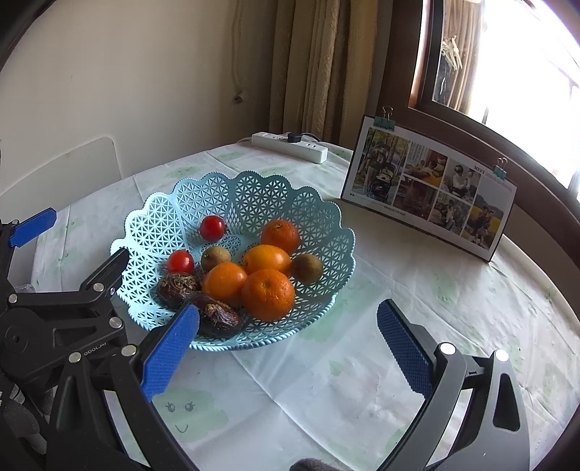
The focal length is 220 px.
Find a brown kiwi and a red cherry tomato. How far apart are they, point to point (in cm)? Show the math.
Brown kiwi: at (307, 267), depth ≈ 17.7 cm
Red cherry tomato: at (212, 229), depth ≈ 22.9 cm
Offset in the image plane ≈ 10.1 cm
Depth offset = 22.9 - 17.7 = 5.2 cm
Distance = √(offset in the image plane² + depth offset²) = √(10.1² + 5.2²) = 11.4 cm
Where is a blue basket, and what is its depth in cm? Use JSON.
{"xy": [248, 200], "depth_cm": 26.7}
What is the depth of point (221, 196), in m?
0.261
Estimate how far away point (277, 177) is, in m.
0.259
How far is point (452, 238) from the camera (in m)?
0.285
